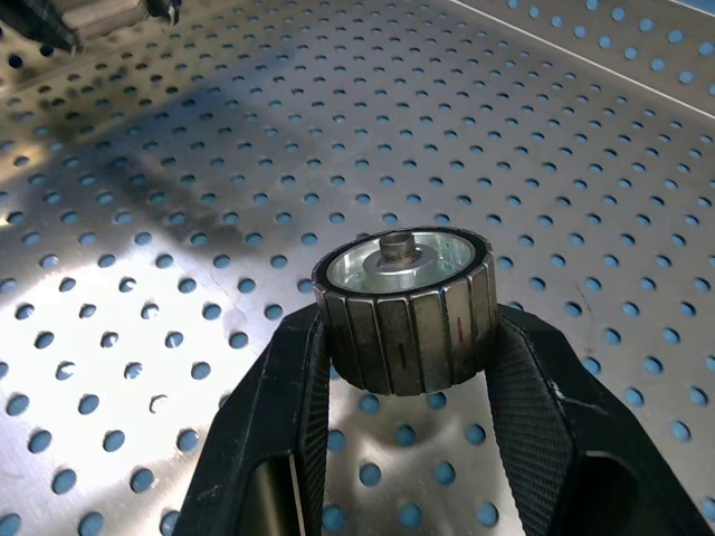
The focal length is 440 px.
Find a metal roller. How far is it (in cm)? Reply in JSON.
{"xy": [406, 296], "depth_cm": 7.6}
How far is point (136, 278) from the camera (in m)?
0.156
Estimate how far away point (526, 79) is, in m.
0.237
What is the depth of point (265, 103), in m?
0.215
